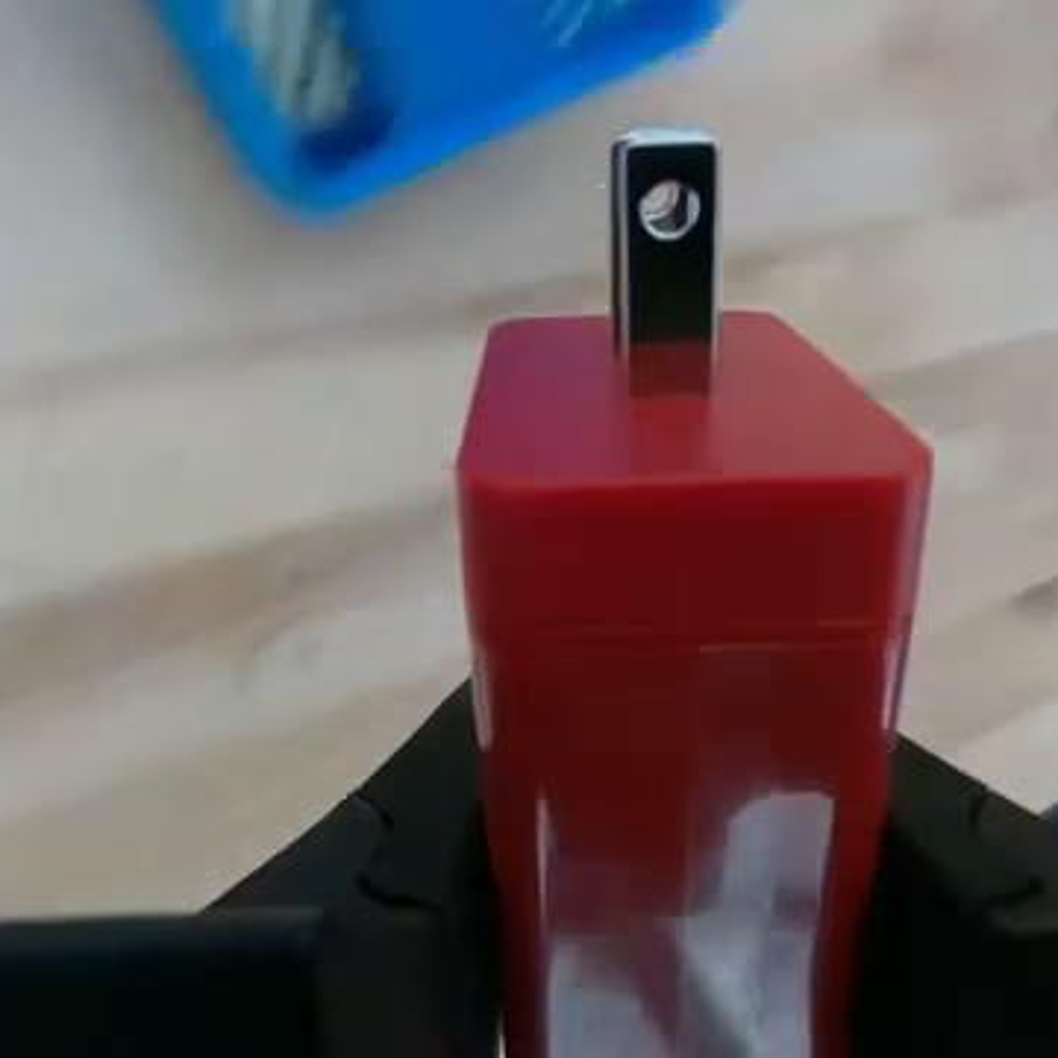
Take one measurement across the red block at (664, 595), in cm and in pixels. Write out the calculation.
Actual size ≈ 2.8 cm
Edges: (465, 595), (915, 595)
Size in the image = 915 - 465 = 450 px
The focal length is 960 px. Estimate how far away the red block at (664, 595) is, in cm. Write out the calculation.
Distance = focal length · actual size / size in the image = 960 · 2.8 / 450 = 6.0 cm
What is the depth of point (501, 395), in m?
0.072
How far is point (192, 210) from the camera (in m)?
0.212
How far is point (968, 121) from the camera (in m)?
0.322
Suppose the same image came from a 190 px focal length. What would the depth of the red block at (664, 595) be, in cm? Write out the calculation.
Distance = focal length · actual size / size in the image = 190 · 2.8 / 450 = 1.2 cm
